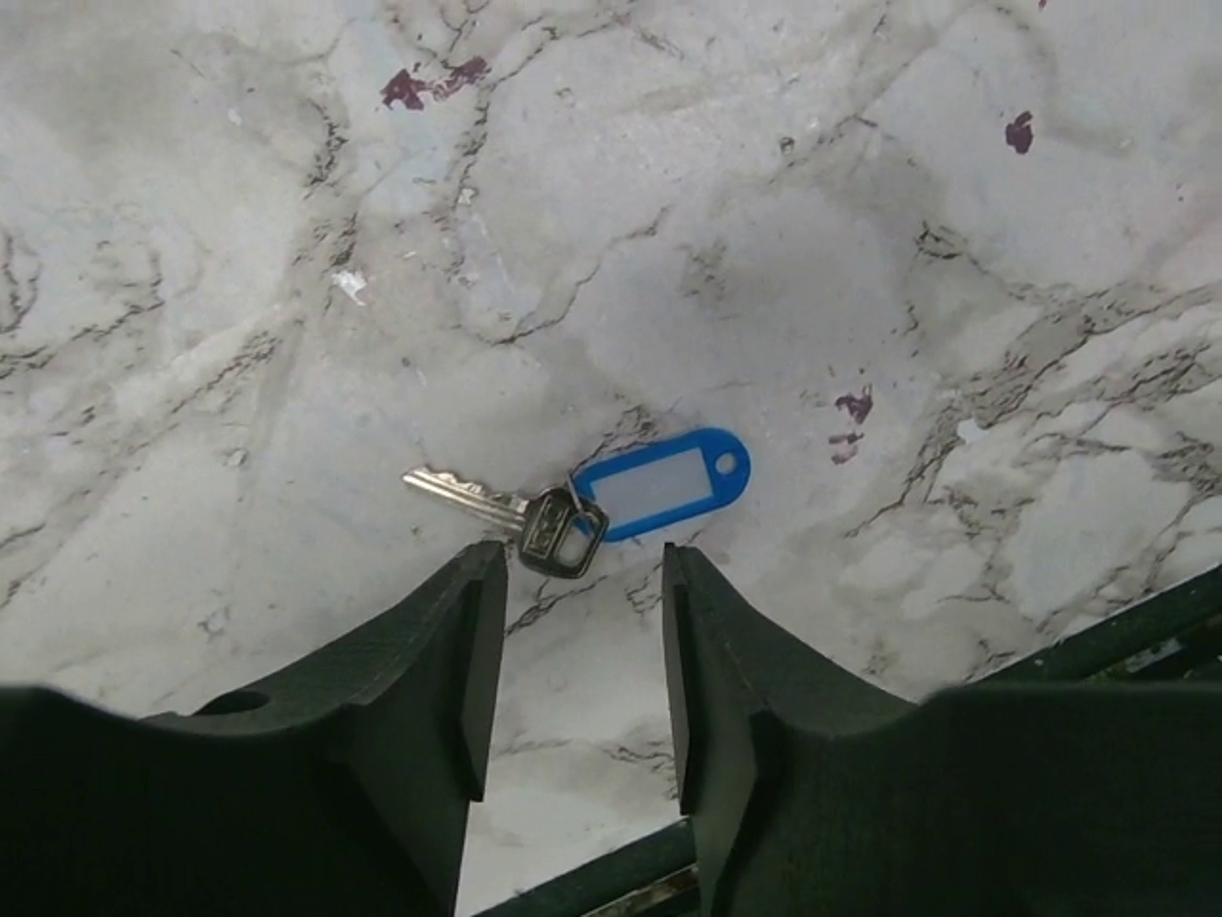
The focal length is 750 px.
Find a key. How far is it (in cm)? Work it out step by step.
Position in the image: (558, 533)
Endpoints: (445, 472), (594, 553)
Apparent span = sqrt((594 - 445)^2 + (553 - 472)^2) = 170 px
Physical span: about 4.4 cm
Distance from the camera = focal length * physical span / apparent span = 750 * 4.4 / 170 = 19.4 cm
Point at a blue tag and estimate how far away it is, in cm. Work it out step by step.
Position in the image: (669, 482)
Endpoints: (599, 504), (747, 454)
Apparent span = sqrt((747 - 599)^2 + (504 - 454)^2) = 156 px
Physical span: about 4.1 cm
Distance from the camera = focal length * physical span / apparent span = 750 * 4.1 / 156 = 19.7 cm
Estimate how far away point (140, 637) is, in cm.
19.4
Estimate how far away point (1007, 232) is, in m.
0.193
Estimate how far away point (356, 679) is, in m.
0.081
